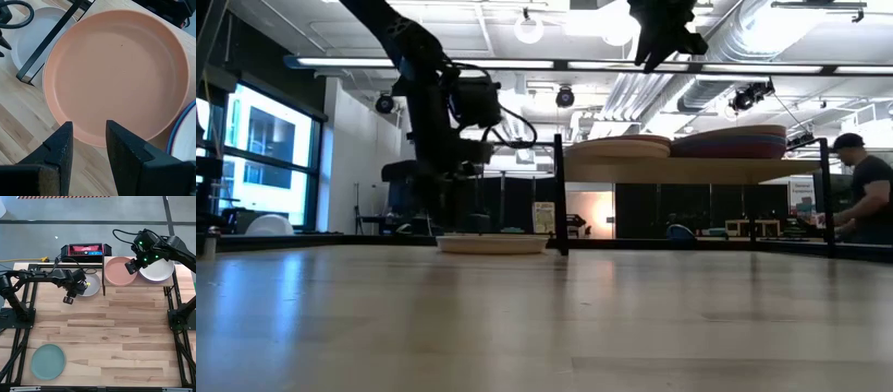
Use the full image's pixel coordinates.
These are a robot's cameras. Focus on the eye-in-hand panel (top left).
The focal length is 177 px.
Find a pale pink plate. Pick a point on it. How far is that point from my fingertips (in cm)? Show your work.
Where the fingertips would meet: pixel (89, 128), depth: about 10.9 cm
Pale pink plate: pixel (116, 71), depth: about 25.8 cm
Ahead = object depth - fingertip depth = 25.8 - 10.9 = 14.9 cm
Right of the fingertips: about 5.3 cm
Down from the fingertips: about -5.8 cm
Total distance = sqrt(ahead^2 + right^2 + down^2) = sqrt(14.9^2 + 5.3^2 + (-5.8)^2) = 16.8 cm
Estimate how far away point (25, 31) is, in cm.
47.1
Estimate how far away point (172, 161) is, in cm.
6.0
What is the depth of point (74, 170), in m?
0.40
